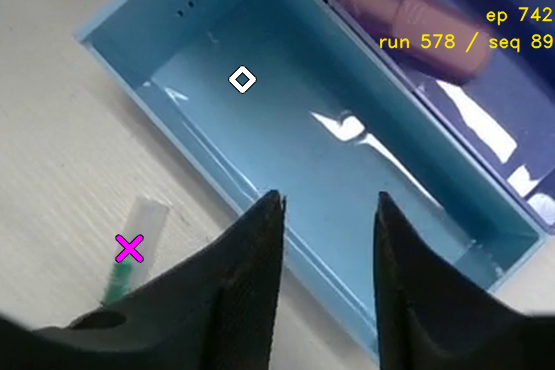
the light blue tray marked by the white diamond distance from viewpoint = 29.1 centimeters.
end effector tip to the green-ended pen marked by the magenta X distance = 16.8 centimeters.
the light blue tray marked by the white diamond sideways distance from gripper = 4.6 centimeters left.
